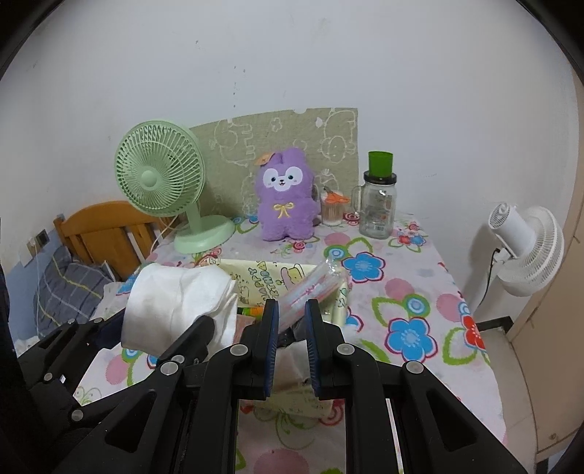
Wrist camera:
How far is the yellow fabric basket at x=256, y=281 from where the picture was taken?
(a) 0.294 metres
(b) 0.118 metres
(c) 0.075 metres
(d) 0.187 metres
a
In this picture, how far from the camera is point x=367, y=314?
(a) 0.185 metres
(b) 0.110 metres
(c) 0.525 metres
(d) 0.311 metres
d
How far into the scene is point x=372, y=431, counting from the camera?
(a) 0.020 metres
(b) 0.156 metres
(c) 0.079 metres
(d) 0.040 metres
d
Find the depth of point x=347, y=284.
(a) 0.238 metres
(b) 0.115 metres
a
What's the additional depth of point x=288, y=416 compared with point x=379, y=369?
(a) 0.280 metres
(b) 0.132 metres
b
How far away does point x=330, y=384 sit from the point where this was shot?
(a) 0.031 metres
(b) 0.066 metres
b
